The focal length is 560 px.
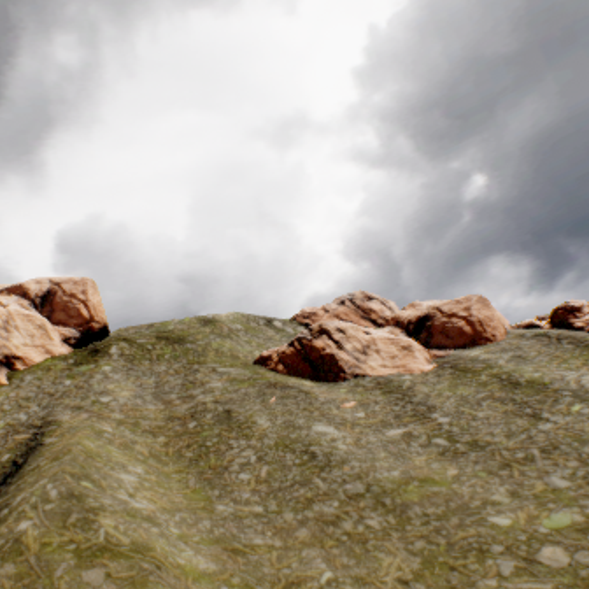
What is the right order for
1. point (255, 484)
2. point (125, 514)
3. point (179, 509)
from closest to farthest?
1. point (125, 514)
2. point (179, 509)
3. point (255, 484)

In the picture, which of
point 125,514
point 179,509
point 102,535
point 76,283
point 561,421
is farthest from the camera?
point 76,283

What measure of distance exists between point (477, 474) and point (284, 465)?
1140 centimetres

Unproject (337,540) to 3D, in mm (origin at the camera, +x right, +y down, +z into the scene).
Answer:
(2025, 12127, 27584)

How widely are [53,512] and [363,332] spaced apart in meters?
39.6

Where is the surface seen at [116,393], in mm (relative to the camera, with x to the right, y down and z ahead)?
(-16903, 9469, 52065)

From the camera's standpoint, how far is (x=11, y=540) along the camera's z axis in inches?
938

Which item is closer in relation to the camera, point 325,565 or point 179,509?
point 325,565

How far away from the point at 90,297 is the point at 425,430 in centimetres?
4955

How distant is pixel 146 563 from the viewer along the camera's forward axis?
23344 millimetres

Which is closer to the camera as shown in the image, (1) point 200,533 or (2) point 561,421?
(1) point 200,533

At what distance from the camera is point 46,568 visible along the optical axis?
2228cm

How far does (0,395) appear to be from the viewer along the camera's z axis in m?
54.0

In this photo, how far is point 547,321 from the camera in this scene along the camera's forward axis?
61143 millimetres

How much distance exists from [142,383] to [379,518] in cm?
3343

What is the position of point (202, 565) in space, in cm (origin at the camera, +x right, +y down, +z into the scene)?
(-413, 1204, 2460)

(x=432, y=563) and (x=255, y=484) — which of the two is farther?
(x=255, y=484)

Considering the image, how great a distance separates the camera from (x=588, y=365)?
145 feet

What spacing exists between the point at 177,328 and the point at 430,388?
37.3 m

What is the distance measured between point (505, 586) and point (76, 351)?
54.7 metres

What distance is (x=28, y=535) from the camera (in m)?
24.2

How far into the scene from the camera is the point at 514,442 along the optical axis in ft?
115

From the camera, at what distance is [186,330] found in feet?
236
